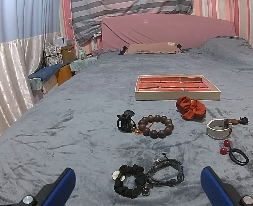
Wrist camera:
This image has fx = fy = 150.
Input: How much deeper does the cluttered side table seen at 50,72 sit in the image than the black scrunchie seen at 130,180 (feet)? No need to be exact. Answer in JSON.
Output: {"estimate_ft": 5}
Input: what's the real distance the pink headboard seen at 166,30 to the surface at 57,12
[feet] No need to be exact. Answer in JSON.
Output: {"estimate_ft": 6}
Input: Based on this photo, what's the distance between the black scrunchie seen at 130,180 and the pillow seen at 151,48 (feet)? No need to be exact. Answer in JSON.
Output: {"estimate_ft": 6}
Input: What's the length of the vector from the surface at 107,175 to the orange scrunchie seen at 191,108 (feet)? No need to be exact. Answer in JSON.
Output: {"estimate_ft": 1}
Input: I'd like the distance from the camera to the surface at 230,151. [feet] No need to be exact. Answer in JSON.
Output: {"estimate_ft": 1}
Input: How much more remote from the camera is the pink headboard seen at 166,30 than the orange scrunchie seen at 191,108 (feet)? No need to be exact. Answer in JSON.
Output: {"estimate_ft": 5}
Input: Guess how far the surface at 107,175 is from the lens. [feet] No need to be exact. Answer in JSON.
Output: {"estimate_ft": 1}
